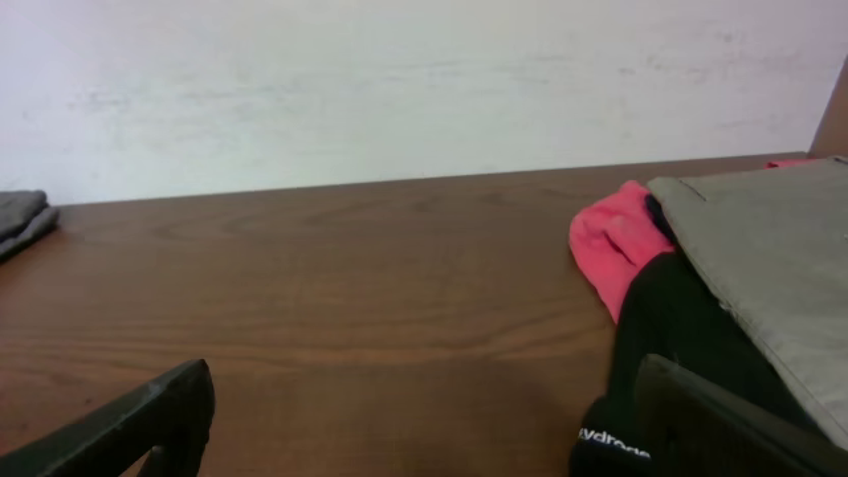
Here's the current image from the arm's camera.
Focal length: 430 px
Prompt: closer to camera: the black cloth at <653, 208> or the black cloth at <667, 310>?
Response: the black cloth at <667, 310>

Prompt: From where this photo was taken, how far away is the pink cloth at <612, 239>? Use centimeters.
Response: 42.7 cm

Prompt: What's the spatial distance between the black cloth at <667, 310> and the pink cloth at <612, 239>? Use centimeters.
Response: 11.8 cm

